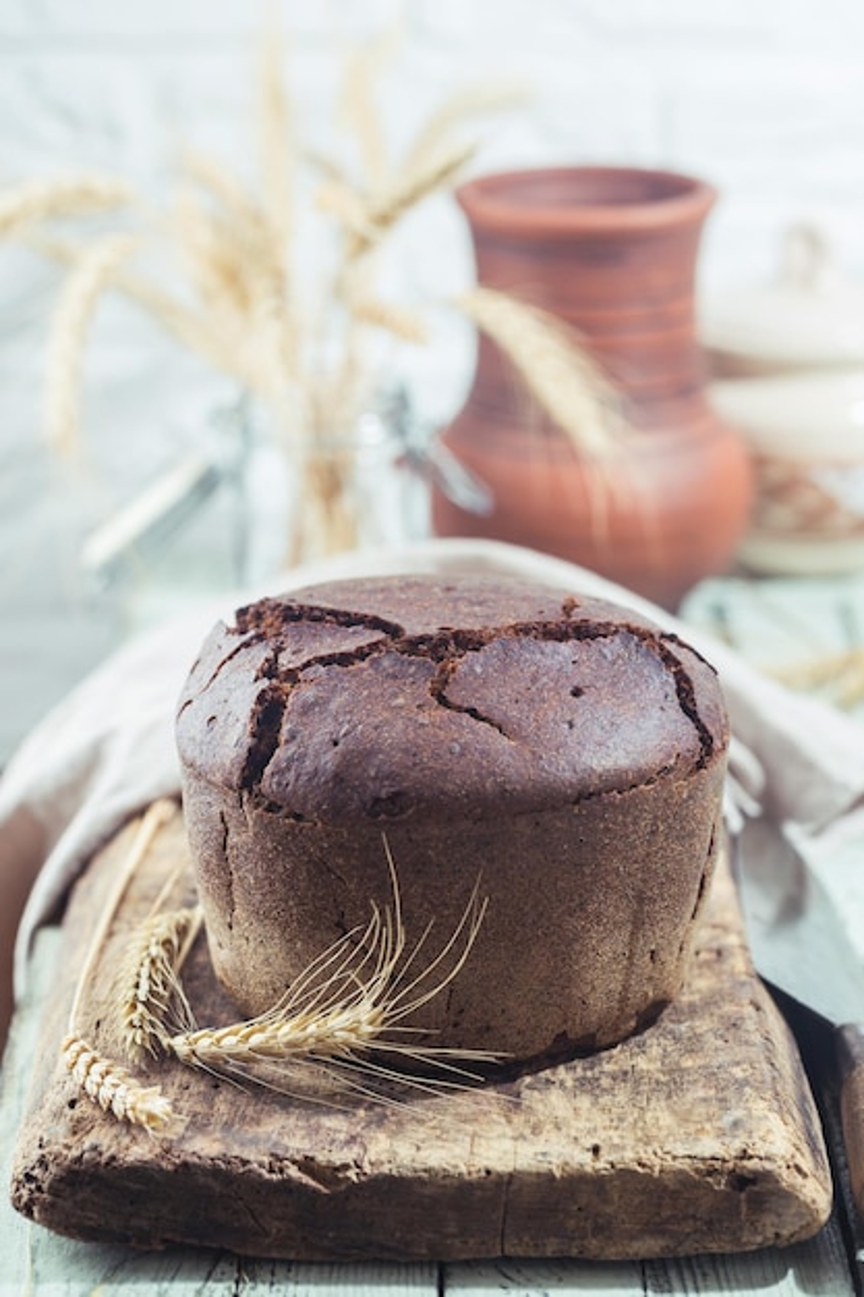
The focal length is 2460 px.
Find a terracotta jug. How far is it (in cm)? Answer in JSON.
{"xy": [637, 347], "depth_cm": 114.6}
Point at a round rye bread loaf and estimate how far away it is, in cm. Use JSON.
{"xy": [456, 800], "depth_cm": 70.9}
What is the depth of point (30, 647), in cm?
137.8
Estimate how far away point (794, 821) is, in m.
0.943
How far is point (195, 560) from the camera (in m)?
1.342
